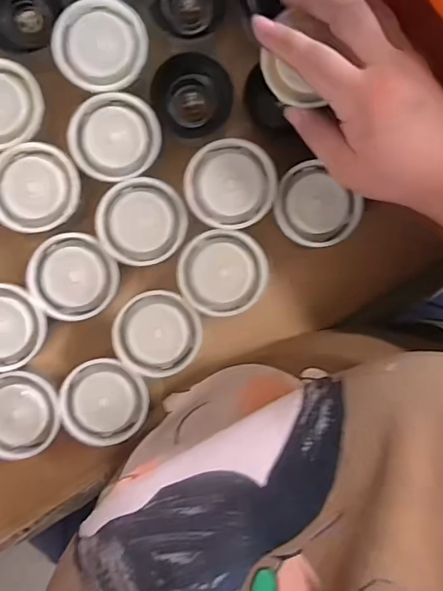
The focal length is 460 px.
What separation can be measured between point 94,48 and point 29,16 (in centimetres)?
7.0

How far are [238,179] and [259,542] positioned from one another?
0.750 feet

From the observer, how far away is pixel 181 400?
1.143ft

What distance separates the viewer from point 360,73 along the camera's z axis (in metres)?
0.266

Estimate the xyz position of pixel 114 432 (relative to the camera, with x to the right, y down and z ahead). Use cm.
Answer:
(-8.1, 10.2, 34.6)

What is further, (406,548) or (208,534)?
(208,534)

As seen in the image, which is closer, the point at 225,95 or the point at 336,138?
the point at 336,138

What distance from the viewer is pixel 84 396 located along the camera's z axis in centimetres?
34.0

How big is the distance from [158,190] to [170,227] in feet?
0.091

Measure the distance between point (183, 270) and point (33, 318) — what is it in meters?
0.114

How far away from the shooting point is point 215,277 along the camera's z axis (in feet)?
1.077

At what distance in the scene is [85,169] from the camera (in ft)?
1.081

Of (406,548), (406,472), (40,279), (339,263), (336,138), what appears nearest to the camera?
(406,548)

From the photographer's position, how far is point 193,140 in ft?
1.166

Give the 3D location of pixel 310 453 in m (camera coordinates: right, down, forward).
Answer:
(0.044, 0.077, 0.231)

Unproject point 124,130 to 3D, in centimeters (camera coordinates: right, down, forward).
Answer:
(-7.1, -12.1, 32.8)

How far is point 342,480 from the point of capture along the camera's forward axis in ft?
0.701

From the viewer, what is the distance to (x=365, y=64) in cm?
26.8

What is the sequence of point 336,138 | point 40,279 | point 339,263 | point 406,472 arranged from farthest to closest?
1. point 339,263
2. point 40,279
3. point 336,138
4. point 406,472

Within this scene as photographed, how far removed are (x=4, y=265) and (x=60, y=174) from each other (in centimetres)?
9.6

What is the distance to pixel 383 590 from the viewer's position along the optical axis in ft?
0.561

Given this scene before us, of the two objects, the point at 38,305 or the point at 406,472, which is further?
the point at 38,305

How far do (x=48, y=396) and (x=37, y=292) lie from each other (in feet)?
0.248
